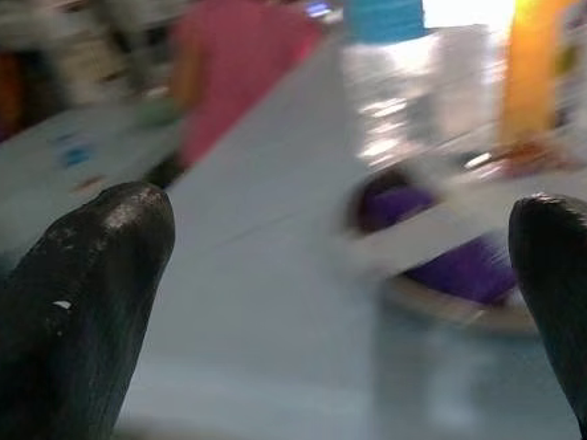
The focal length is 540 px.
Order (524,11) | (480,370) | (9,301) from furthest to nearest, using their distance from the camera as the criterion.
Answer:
1. (524,11)
2. (480,370)
3. (9,301)

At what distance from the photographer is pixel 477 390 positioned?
22.3 cm

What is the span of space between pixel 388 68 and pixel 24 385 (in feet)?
1.16

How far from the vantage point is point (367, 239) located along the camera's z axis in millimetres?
274

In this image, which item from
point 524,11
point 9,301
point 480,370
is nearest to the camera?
point 9,301

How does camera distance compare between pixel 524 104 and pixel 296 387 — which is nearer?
pixel 296 387

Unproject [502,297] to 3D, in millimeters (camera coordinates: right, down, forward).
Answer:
(91, 33, 234)

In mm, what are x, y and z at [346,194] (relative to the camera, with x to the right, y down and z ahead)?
(38, -19, 383)

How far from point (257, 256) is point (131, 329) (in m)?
0.25

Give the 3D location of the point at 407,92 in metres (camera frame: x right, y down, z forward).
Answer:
(0.084, -0.094, 0.389)

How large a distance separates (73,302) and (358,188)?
0.27 meters

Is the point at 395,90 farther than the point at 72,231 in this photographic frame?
Yes

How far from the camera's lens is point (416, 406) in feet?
0.73

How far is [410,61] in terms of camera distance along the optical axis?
375 mm

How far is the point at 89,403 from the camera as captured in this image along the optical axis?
0.224 feet

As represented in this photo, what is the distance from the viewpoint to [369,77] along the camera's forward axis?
1.233 feet

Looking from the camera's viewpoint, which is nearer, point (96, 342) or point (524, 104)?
point (96, 342)

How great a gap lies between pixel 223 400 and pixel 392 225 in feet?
0.39

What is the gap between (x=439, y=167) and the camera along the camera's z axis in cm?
32.1

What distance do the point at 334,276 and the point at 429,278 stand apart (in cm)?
6.3

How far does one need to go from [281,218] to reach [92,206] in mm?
284

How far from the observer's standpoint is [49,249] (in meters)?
0.07

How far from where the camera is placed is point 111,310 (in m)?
0.07
